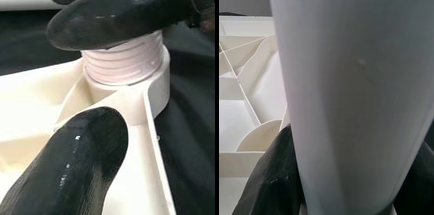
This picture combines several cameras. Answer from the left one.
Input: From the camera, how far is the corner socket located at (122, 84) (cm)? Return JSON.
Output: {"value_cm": 18.5}
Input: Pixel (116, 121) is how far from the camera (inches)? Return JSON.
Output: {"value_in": 3.8}
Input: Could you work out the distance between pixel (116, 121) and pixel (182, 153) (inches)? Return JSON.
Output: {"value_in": 4.0}
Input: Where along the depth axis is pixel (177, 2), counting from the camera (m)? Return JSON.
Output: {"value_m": 0.141}
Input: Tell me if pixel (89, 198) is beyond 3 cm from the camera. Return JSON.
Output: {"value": true}
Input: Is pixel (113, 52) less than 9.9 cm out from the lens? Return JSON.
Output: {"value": false}
